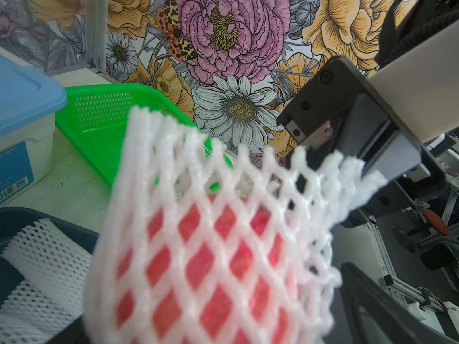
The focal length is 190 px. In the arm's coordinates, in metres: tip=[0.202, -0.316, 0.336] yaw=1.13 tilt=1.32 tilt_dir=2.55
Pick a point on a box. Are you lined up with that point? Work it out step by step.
Box: at (21, 97)
Where the gripper would land if lowered straight down: (248, 275)
Gap right in the picture ~ -0.260 m
Gap up in the picture ~ 0.218 m
Picture right, in the arm's axes = (cos(yaw), sin(yaw)) = (cos(1.13), sin(1.13)) = (0.427, 0.904)
Picture up, in the arm's axes = (-sin(yaw), cos(yaw)) = (-0.904, 0.427)
Move = gap right * picture right + gap up * picture up = -0.260 * (0.427, 0.904) + 0.218 * (-0.904, 0.427) = (-0.308, -0.142) m
Target = tip + move = (0.202, -0.316) + (-0.308, -0.142) = (-0.106, -0.458) m
Distance to move = sqrt((-0.308)**2 + (-0.142)**2) = 0.339 m
Lined up (within 0.02 m)? 0.339 >= 0.02, so no
